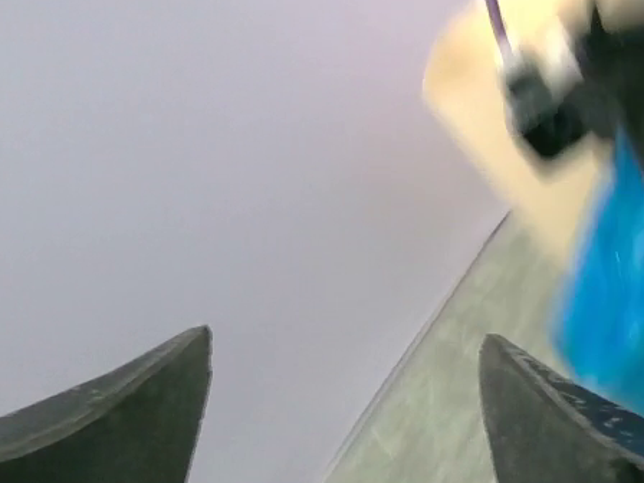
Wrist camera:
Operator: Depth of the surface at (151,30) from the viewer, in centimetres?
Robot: 57.1 cm
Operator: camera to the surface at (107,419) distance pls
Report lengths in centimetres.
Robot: 9.2 cm
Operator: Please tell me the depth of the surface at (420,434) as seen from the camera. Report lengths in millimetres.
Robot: 586 mm
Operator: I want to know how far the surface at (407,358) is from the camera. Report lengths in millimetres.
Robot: 692 mm
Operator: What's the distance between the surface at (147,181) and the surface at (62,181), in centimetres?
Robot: 7.5 cm
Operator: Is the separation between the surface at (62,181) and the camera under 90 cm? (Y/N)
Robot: Y
